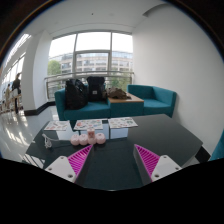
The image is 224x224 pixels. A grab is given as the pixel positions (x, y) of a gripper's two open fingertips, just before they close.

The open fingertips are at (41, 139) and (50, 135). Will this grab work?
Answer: No

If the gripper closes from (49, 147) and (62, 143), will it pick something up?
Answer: No

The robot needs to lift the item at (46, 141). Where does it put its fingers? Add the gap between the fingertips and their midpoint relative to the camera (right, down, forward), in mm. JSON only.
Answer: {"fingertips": [[42, 141], [51, 138]], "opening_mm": 67, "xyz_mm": [-409, 178, 409]}

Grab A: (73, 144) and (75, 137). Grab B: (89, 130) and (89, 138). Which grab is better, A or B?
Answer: B

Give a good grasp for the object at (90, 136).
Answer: [[85, 133], [96, 131]]

